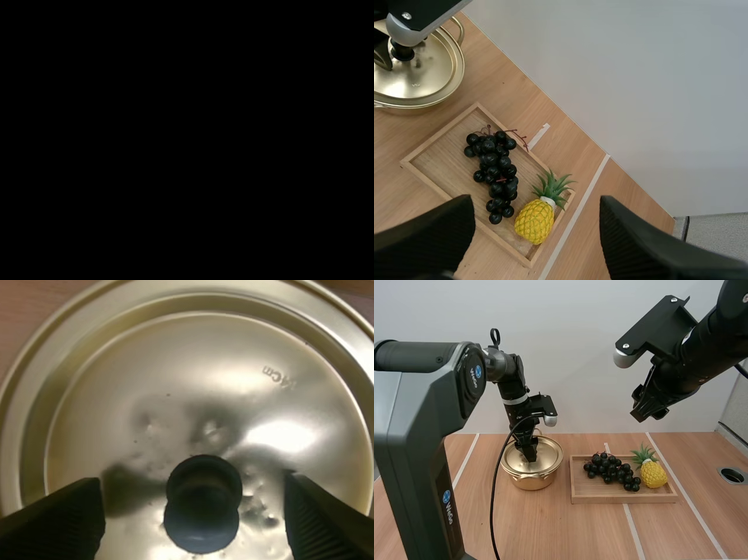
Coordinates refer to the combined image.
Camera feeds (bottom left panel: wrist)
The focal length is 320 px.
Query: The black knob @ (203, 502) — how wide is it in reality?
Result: around 2.3 cm
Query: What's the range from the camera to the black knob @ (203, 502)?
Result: around 9.8 cm
